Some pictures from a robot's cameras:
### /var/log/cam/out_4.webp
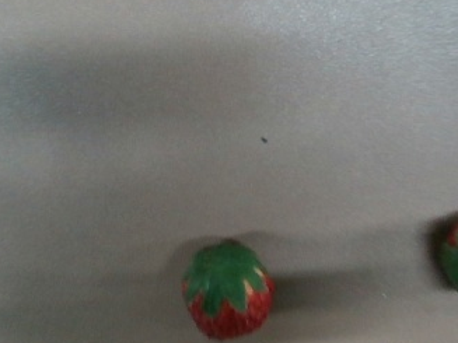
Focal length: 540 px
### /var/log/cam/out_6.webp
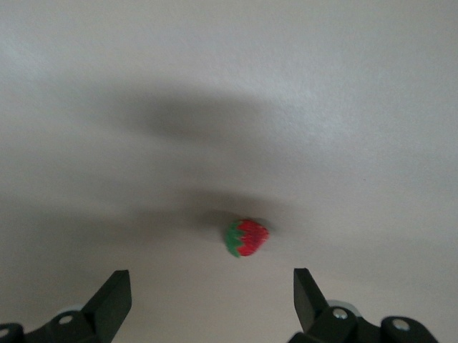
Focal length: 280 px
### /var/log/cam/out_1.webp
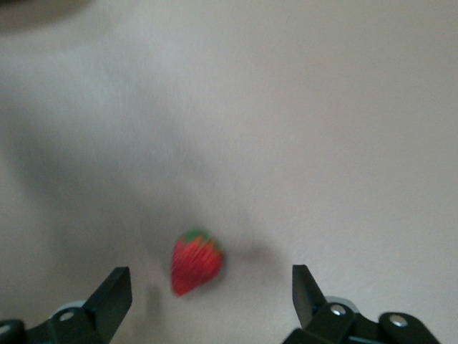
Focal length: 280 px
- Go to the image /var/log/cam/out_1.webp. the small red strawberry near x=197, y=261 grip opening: 3.5 centimeters
